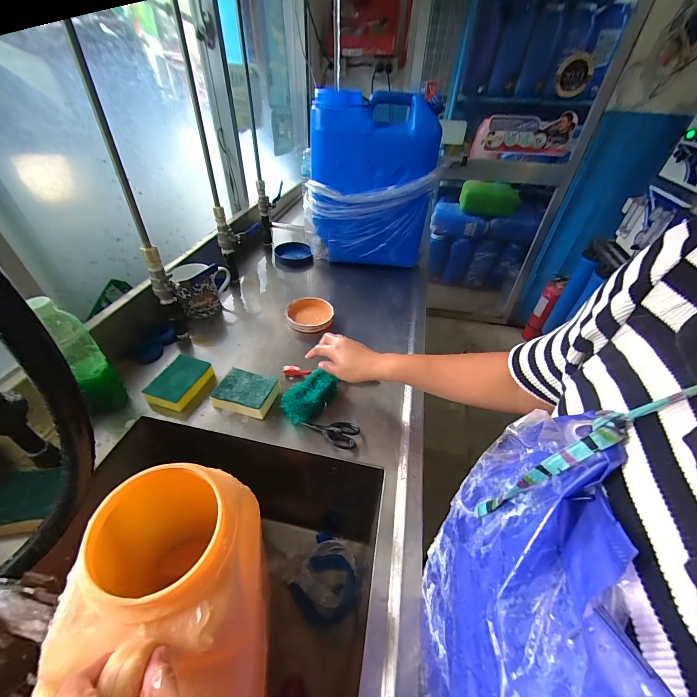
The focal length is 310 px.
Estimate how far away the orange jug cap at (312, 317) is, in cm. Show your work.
Edge pixels: (285, 314), (334, 314)
True size ≈ 12.0 cm
Size in the image = 334 - 285 = 49 px
Depth = focal length * true size / size in the image = 310 * 12.0 / 49 = 75.9 cm
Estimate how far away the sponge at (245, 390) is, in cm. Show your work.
Edge pixels: (217, 385), (275, 401)
True size ≈ 10.8 cm
Size in the image = sqrt((275 - 217)^2 + (401 - 385)^2) = 60 px
Depth = focal length * true size / size in the image = 310 * 10.8 / 60 = 55.8 cm
